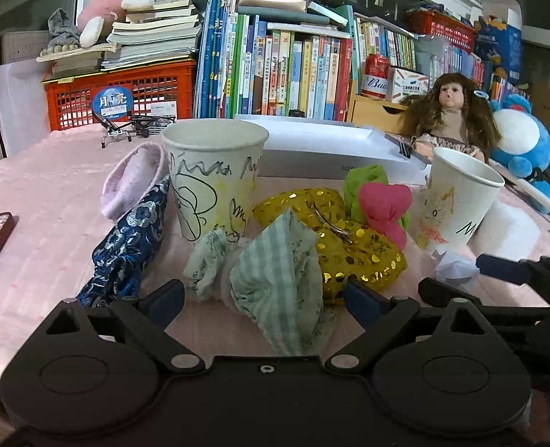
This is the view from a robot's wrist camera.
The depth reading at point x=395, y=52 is 0.60 m.
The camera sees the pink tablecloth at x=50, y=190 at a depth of 0.26 m.
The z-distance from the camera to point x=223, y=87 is 0.55 m.
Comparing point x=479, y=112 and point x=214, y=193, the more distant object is point x=479, y=112.
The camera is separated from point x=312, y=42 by 0.55 m.
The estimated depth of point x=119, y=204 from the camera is 0.17 m.
